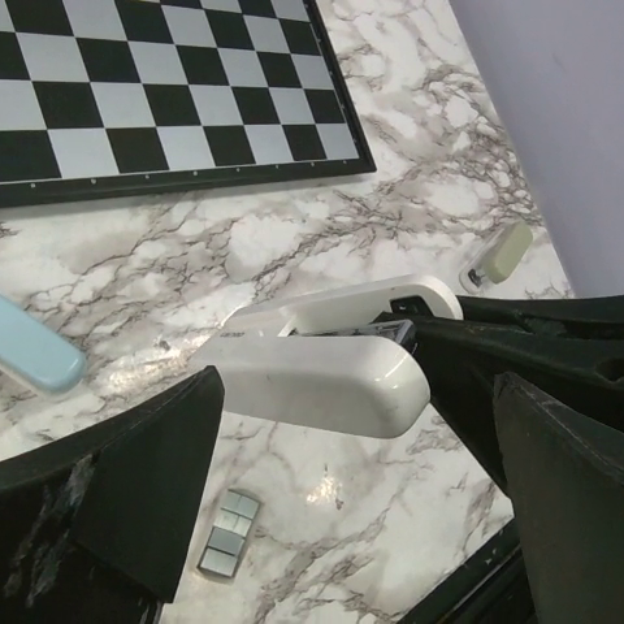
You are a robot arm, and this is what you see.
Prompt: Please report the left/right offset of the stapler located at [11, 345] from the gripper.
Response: Left: 19.4 centimeters

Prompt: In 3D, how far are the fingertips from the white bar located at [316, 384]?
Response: About 1.3 centimeters

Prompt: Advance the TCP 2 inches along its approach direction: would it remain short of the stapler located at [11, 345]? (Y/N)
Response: Y

